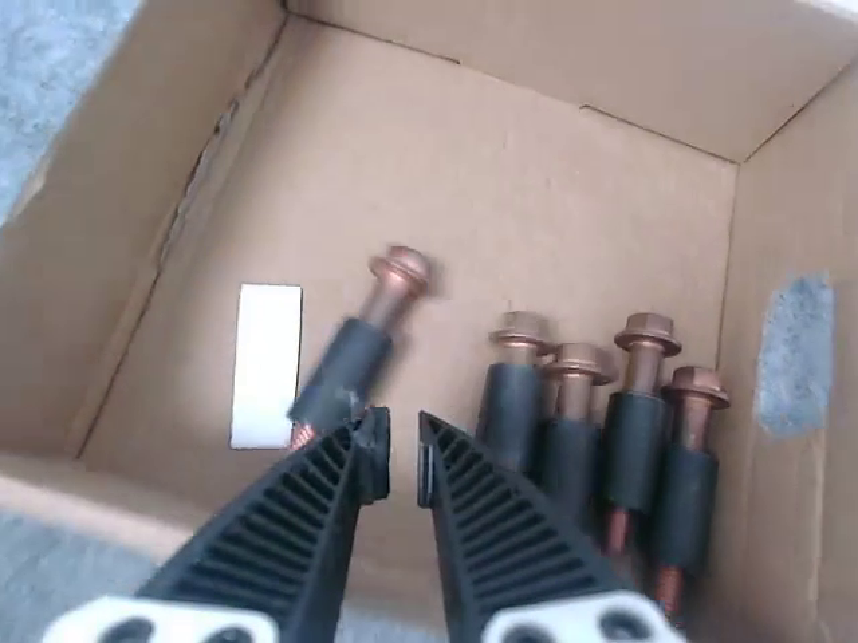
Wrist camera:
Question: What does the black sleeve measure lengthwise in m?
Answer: 0.034 meters

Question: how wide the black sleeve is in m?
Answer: 0.017 meters

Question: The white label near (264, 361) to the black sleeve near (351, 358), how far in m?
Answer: 0.028 meters

